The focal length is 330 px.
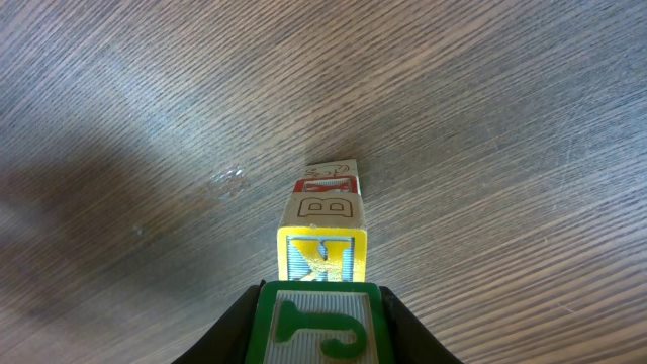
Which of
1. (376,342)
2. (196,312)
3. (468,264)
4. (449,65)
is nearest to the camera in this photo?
(376,342)

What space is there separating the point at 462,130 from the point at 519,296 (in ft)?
0.414

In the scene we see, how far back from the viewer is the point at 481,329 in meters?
0.233

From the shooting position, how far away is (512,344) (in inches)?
9.29

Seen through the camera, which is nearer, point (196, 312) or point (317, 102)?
point (317, 102)

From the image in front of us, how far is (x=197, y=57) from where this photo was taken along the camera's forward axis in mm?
176

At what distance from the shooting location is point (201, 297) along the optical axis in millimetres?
238

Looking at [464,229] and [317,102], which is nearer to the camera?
[317,102]

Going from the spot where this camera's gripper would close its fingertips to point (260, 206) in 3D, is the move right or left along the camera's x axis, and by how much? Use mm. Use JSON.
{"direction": "left", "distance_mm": 38}

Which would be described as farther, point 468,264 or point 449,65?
point 468,264

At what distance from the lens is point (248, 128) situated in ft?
0.621

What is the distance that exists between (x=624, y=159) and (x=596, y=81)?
0.050 metres

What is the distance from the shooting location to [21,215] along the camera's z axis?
0.221m

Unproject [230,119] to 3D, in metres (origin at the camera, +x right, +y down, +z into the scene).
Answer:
(-0.051, -0.035, 0.188)

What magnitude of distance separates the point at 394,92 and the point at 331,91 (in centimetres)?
3.4

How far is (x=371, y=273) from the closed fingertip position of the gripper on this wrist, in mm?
134

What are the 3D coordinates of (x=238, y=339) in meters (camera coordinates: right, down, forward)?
(-0.016, 0.032, 0.065)

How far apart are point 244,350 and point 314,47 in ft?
0.485

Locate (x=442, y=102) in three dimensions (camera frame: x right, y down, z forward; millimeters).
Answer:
(66, -43, 177)

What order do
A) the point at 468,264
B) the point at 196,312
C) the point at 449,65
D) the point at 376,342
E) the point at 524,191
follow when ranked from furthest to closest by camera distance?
the point at 196,312, the point at 468,264, the point at 524,191, the point at 449,65, the point at 376,342

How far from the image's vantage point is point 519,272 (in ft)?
0.700

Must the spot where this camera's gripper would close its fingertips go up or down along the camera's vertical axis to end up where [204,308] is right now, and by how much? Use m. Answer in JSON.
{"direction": "down", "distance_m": 0.060}

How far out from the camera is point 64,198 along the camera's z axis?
0.214 meters

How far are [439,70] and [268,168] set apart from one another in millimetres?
110

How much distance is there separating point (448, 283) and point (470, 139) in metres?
0.100

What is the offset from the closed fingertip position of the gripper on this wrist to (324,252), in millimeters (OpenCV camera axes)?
(1, -11, 13)

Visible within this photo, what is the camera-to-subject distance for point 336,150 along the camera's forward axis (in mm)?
191
